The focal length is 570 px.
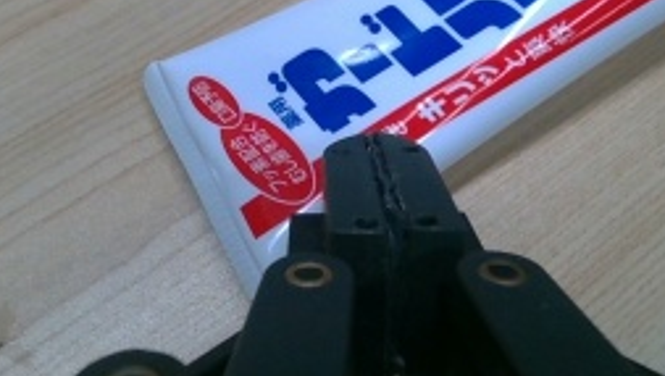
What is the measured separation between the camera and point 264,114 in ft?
0.387

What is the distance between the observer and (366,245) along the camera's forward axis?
3.05 inches

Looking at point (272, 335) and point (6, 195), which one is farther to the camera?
point (6, 195)

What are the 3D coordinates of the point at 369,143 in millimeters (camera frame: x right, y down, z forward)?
(6, -8, 102)

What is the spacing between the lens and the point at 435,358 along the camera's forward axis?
3.18 inches

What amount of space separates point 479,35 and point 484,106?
15mm

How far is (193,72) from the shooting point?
12.2 cm

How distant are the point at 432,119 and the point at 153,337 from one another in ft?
0.241

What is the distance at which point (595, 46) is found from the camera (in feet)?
0.409

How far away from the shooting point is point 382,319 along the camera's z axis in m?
0.080

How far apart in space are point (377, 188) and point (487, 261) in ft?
0.067

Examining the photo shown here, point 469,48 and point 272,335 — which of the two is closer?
point 272,335

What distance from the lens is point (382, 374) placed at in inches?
3.20

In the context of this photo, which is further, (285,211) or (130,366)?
(285,211)

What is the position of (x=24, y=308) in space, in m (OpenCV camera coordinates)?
(-0.065, 0.026, 0.120)

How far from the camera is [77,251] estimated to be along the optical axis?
12.4 centimetres

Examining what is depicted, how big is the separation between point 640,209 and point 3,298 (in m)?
0.143

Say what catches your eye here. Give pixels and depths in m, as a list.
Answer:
- toothpaste tube [490, 19]: 0.121 m
